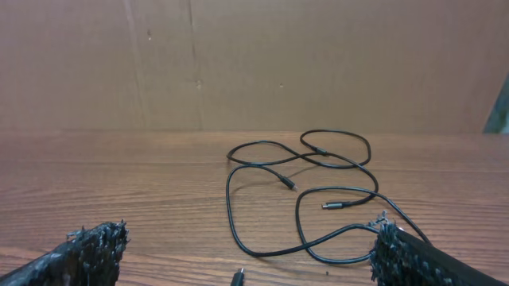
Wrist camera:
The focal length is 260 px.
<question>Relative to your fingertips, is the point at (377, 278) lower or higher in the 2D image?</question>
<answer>lower</answer>
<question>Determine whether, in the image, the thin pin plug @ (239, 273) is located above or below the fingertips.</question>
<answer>below</answer>
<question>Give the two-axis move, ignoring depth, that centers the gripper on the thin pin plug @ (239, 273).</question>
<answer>1.4 cm to the left, then 17.3 cm down</answer>
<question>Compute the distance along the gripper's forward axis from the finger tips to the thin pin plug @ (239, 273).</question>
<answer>about 12.0 cm</answer>
